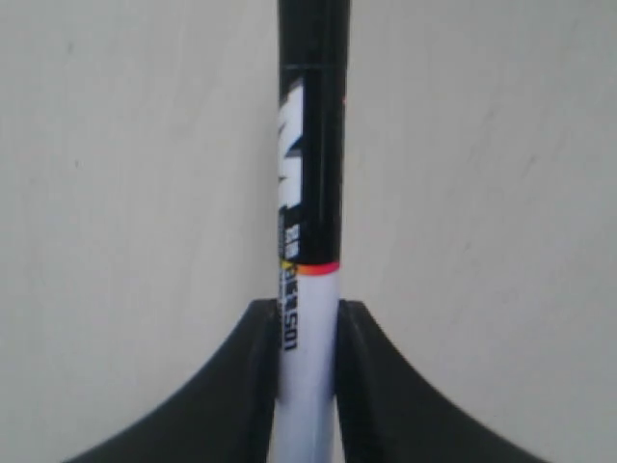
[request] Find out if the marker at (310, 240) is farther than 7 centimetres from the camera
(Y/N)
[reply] Y
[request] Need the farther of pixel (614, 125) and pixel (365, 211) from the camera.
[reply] pixel (365, 211)
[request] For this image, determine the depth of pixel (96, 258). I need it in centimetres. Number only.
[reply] 20.3
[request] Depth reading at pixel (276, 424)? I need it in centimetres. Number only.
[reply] 10.8
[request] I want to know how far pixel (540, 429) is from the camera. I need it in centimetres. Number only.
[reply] 17.0
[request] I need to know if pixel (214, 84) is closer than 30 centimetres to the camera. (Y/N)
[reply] Y
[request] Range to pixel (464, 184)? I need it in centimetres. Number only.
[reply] 14.2
